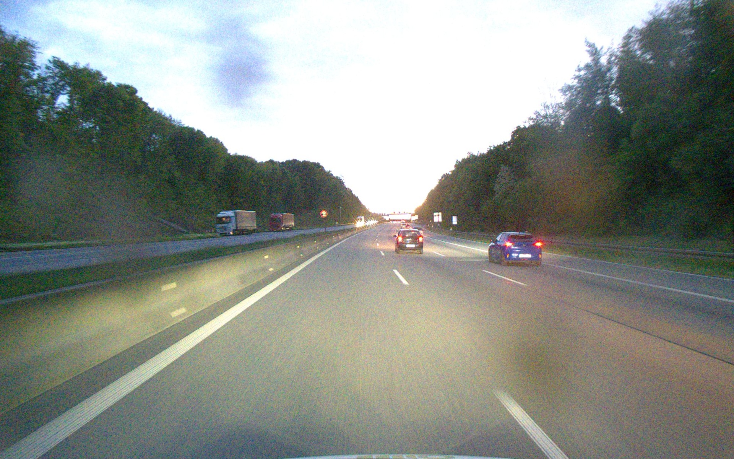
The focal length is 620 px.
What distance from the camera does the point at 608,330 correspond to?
9.67 metres

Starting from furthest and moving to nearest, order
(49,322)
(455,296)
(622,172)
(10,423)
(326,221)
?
1. (326,221)
2. (622,172)
3. (455,296)
4. (49,322)
5. (10,423)

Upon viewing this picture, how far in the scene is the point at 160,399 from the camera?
18.0 feet

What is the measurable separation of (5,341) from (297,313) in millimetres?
6188

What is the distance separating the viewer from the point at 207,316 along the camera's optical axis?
1054 cm

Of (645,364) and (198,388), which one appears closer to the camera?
(198,388)

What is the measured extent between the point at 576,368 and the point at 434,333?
2.67 m

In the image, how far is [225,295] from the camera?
1318 cm

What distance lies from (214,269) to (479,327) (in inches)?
238

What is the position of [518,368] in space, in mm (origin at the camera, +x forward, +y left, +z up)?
(6933, -1634, -1522)

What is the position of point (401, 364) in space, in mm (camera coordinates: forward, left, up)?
(7133, -329, -1525)

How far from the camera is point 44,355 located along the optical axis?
5881mm

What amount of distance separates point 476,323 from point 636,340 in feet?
8.22

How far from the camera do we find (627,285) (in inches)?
685

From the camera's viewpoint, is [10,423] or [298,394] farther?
[298,394]

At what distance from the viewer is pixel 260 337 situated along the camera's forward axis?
28.5 ft

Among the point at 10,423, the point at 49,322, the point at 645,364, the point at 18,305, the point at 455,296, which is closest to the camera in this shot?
the point at 10,423

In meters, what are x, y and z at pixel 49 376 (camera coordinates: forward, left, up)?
(5.74, 3.01, -1.33)

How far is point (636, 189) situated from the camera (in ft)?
178

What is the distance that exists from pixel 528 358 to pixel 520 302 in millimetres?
5888

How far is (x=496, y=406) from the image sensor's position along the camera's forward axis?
545 cm

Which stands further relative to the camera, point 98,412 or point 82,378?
point 82,378

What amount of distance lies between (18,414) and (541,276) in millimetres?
17587
